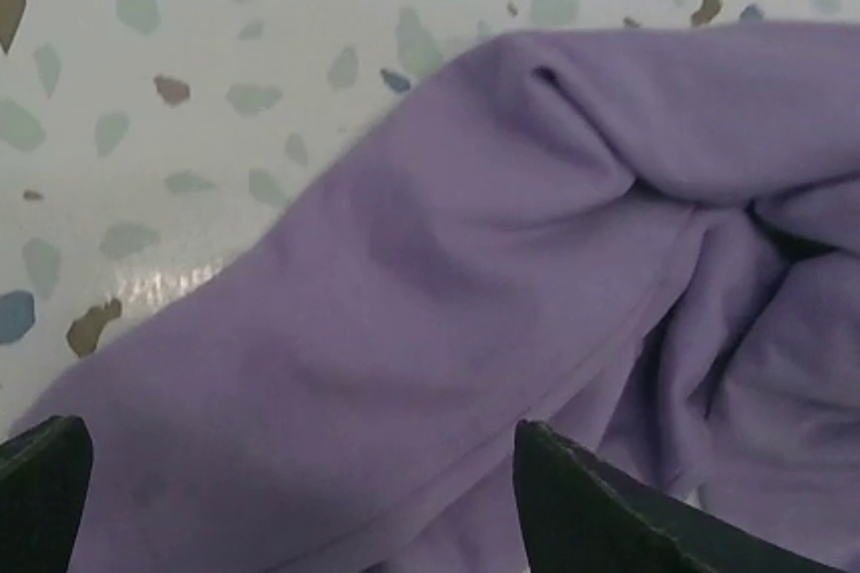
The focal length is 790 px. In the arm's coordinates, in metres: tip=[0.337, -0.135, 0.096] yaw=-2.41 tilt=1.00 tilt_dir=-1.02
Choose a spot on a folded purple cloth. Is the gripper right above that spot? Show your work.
Folded purple cloth: pixel (491, 282)
Where the gripper would land: (242, 430)
Error right in the picture ~ 0.069 m
Error up in the picture ~ 0.042 m
Picture right, in the arm's axes = (cos(yaw), sin(yaw)) = (cos(-2.41), sin(-2.41)) = (-0.744, -0.668)
Picture up, in the arm's axes = (-sin(yaw), cos(yaw)) = (0.668, -0.744)
Move = error right * picture right + error up * picture up = 0.069 * (-0.744, -0.668) + 0.042 * (0.668, -0.744) = (-0.023, -0.077) m
Target = tip + move = (0.337, -0.135) + (-0.023, -0.077) = (0.314, -0.212) m
Length of the move = sqrt((-0.023)**2 + (-0.077)**2) = 0.080 m
Lined up (within 0.02 m)? 0.080 >= 0.02, so no
